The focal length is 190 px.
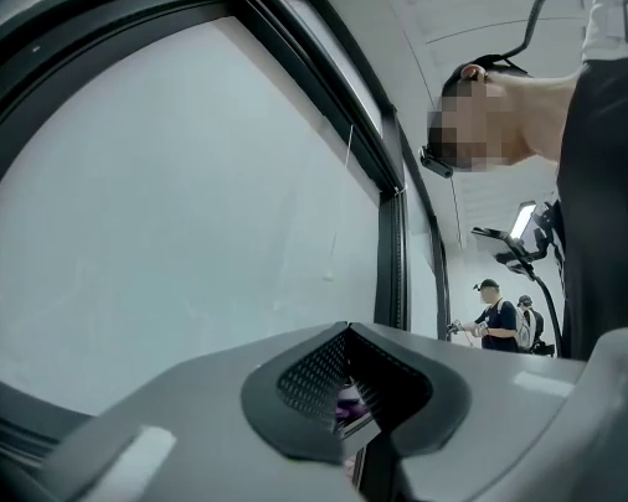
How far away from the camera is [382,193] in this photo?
782 millimetres

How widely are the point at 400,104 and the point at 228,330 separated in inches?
69.83

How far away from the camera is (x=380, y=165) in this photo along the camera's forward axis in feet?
2.137

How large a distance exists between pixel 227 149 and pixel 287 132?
176 millimetres

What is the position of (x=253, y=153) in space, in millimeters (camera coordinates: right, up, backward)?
(-120, 183, -330)

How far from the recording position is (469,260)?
2.885 m

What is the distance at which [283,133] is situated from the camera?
389 mm

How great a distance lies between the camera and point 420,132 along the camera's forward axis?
132.6 centimetres

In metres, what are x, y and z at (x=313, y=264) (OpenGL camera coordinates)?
(-0.002, -0.031, -0.421)

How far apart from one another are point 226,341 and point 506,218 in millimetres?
3889

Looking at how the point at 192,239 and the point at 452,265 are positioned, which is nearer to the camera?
the point at 192,239

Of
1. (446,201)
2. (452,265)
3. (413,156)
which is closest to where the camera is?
(413,156)

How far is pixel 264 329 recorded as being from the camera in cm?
31.5

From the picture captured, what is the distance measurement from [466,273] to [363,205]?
11.600ft

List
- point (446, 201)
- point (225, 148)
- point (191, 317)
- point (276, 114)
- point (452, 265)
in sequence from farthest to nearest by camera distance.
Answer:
point (452, 265) > point (446, 201) > point (276, 114) > point (225, 148) > point (191, 317)

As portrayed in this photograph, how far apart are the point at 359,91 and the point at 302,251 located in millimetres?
1163

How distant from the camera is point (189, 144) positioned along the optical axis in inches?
9.45

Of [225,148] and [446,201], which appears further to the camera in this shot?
[446,201]

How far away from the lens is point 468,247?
2.977 meters

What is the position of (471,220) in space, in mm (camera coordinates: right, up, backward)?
(2589, 488, -2417)

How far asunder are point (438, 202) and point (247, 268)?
2770mm

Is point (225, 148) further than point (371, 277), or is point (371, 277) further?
point (371, 277)

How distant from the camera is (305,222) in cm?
42.0
